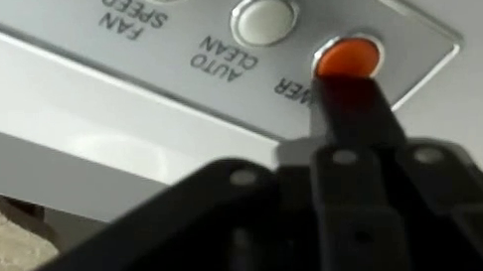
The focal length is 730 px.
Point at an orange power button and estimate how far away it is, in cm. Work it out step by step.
Pixel: (351, 56)
Edges: (318, 57), (381, 57)
Apparent size = 381 - 318 = 63 px
Real size ≈ 1.5 cm
Distance = focal length × real size / apparent size = 730 × 1.5 / 63 = 17.4 cm
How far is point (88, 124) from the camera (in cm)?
16.9
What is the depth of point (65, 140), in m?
0.171
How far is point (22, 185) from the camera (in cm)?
28.2
